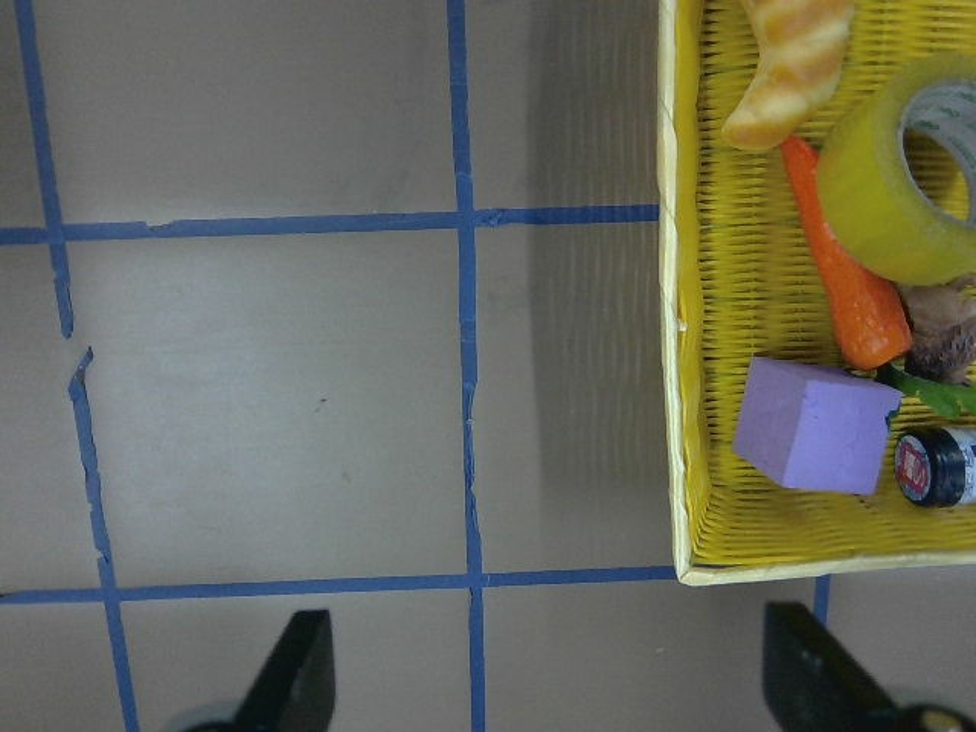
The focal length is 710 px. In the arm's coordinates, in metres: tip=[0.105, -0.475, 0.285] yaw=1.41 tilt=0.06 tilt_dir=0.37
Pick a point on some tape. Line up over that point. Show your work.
Tape: at (886, 221)
Going straight down, the gripper lands at: (499, 389)
Offset right in the picture ≈ 0.190 m
Offset up in the picture ≈ 0.095 m
Picture right, in the arm's axes = (cos(yaw), sin(yaw)) = (cos(1.41), sin(1.41)) = (0.160, 0.987)
Picture up, in the arm's axes = (-sin(yaw), cos(yaw)) = (-0.987, 0.160)
Move = offset right × picture right + offset up × picture up = 0.190 × (0.160, 0.987) + 0.095 × (-0.987, 0.160) = (-0.063, 0.203) m
New position = tip + move = (0.105, -0.475) + (-0.063, 0.203) = (0.042, -0.272) m
Length of the move = √((-0.063)² + 0.203²) = 0.213 m
Lined up already (within 0.02 m)? 0.213 ≥ 0.02, so no
